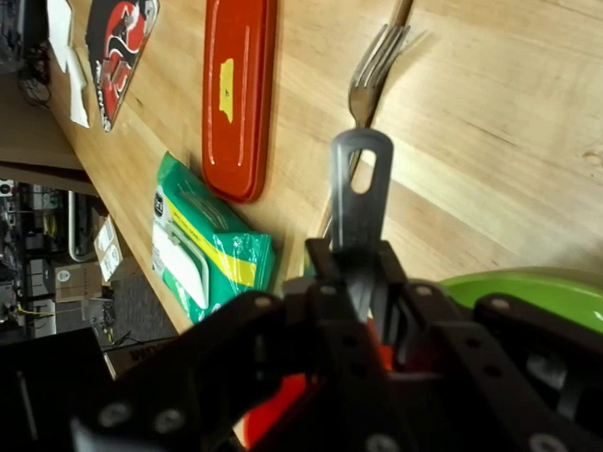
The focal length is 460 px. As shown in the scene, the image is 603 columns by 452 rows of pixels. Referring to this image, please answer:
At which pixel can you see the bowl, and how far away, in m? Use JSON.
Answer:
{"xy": [550, 289], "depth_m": 0.164}

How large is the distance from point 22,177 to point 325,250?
104.8cm

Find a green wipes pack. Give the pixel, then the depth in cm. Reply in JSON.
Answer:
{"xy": [218, 245], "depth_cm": 42.9}

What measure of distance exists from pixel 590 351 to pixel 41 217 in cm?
454.0

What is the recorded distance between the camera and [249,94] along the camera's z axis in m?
0.43

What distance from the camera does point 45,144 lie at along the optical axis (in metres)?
1.00

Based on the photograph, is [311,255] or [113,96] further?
[113,96]

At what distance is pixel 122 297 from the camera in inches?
134.00

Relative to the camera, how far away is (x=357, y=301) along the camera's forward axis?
0.17 meters

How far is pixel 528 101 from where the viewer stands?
0.25 metres

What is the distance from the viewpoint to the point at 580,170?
0.24 m

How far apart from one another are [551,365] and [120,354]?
1.70 metres

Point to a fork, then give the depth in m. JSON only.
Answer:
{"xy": [369, 82], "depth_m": 0.326}

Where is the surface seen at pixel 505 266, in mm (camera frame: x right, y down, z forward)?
(115, 23, 271)

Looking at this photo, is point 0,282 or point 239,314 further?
point 0,282

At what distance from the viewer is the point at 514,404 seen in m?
0.08

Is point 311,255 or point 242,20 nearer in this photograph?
point 311,255

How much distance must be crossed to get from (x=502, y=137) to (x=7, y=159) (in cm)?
98.9

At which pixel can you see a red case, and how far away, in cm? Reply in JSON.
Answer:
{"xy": [237, 106], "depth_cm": 44.6}

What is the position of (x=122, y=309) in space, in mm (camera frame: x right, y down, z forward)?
(-1366, 641, 3436)

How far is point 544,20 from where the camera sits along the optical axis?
0.24 metres
